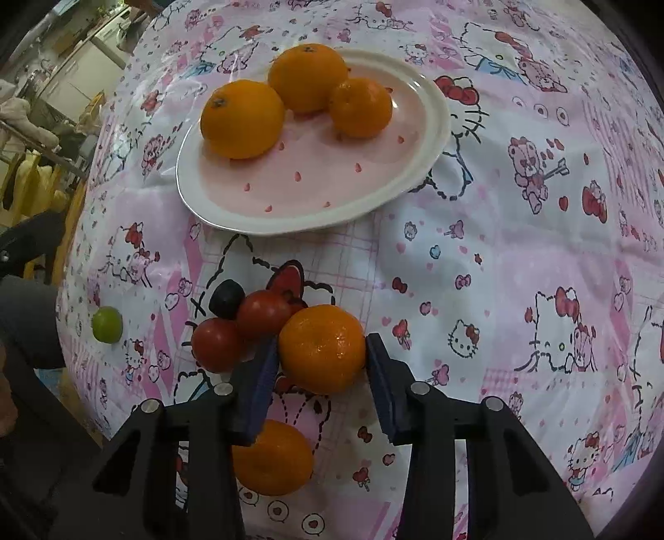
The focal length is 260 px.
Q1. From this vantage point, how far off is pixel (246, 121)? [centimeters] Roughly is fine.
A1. 14 centimeters.

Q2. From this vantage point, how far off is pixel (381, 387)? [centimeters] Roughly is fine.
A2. 8 centimeters.

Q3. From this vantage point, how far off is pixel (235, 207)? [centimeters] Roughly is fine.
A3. 15 centimeters.

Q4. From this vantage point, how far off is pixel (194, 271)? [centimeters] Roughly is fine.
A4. 17 centimeters.

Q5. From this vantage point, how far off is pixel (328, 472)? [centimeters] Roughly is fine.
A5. 11 centimeters.

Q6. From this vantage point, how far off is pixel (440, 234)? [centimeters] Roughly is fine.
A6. 13 centimeters.

